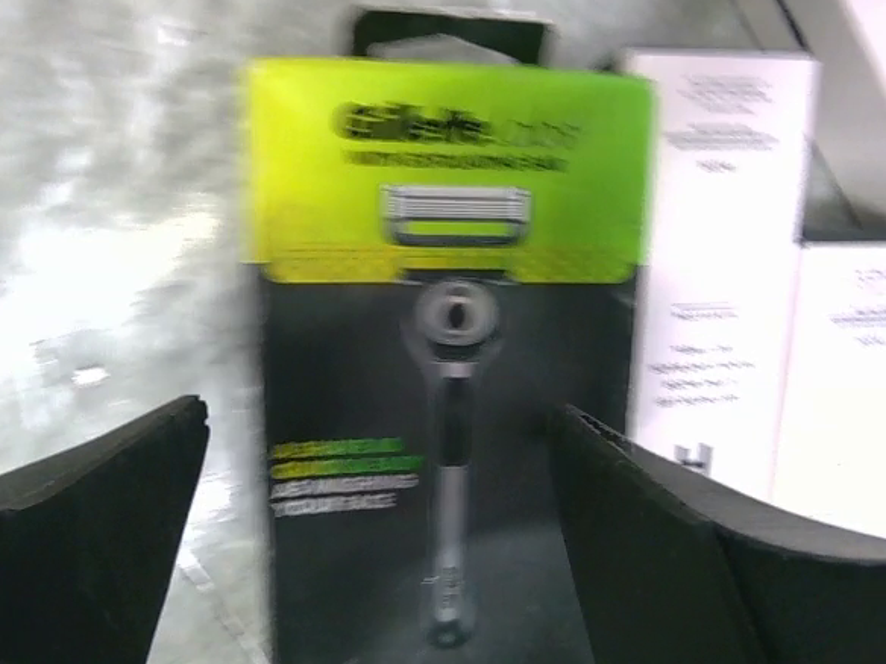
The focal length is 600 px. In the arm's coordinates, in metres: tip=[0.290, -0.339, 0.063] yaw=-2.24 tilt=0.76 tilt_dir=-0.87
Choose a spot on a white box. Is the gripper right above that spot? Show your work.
White box: pixel (715, 293)
Going straight down, the gripper lands at: (374, 413)
Gap right in the image ≈ 0.102 m
Gap up in the image ≈ 0.030 m
Image right, in the arm's axes = (cos(yaw), sin(yaw)) = (cos(-2.24), sin(-2.24)) = (-0.620, -0.784)
Image up, in the arm's axes = (-sin(yaw), cos(yaw)) = (0.784, -0.620)
Move = gap right * image right + gap up * image up = 0.102 * (-0.620, -0.784) + 0.030 * (0.784, -0.620) = (-0.040, -0.099) m
Goal = tip + move = (0.290, -0.339) + (-0.040, -0.099) = (0.250, -0.438) m
Length of the move = sqrt((-0.040)^2 + (-0.099)^2) = 0.107 m
Lined up (within 0.02 m)? 0.107 >= 0.02, so no
